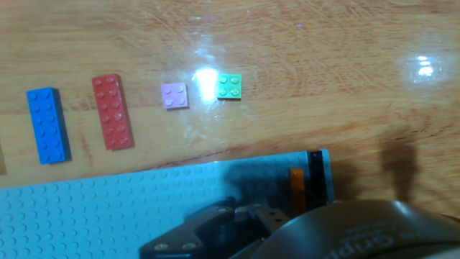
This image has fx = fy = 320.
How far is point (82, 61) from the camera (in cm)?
22.1
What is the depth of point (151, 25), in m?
0.22
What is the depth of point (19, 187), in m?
0.22
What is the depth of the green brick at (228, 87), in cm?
21.3
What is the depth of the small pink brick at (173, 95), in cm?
21.3
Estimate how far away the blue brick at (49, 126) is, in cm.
20.6
